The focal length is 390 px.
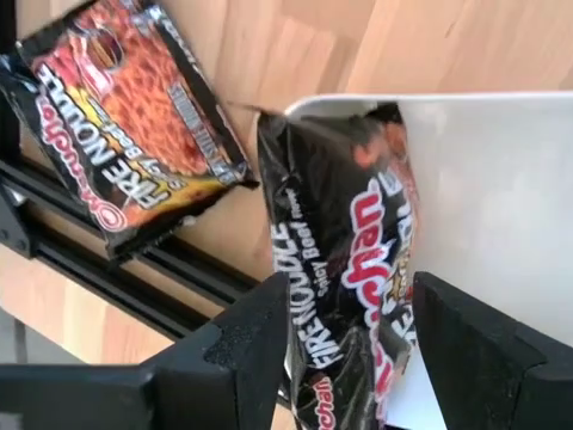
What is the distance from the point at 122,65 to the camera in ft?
0.727

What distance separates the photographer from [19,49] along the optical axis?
251mm

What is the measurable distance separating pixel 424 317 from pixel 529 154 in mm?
132

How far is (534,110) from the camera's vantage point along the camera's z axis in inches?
6.77

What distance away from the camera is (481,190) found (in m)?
0.193

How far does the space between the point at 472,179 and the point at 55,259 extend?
31.8 centimetres

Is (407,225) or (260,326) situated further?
(407,225)

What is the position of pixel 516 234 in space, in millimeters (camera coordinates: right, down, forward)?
(119, 10, 191)

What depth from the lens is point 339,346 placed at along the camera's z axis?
123mm

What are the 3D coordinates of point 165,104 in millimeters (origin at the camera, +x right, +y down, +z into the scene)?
(-68, -63, 224)

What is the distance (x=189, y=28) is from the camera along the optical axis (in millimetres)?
231

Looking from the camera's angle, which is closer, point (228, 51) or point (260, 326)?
point (260, 326)

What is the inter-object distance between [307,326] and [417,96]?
132 mm

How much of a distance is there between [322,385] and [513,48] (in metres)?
0.165

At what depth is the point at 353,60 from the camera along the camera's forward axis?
199mm

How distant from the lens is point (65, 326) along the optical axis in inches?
15.07

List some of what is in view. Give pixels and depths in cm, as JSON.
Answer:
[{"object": "dark Fire Noodle packet", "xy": [339, 263], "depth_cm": 11.9}]

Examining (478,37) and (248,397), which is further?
(478,37)
